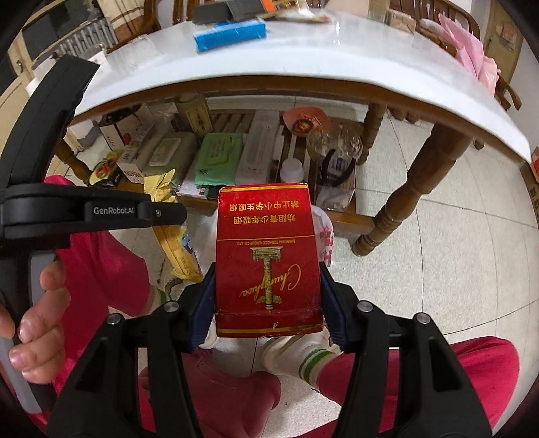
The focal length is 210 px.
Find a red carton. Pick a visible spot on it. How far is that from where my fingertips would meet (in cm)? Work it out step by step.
Where the fingertips would meet: at (271, 273), depth ≈ 12.9 cm
Red carton: at (266, 267), depth ≈ 10.2 cm
Forward = object depth - fingertip depth = 10.2 - 12.9 = -2.7 cm
Right of the fingertips ≈ -0.3 cm
Down from the fingertips ≈ -1.1 cm
Distance = √(forward² + right² + down²) = √((-2.7)² + (-0.3)² + (-1.1)²) = 2.9 cm
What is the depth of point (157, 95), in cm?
14.0
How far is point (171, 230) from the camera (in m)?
0.158
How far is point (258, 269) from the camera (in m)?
0.102
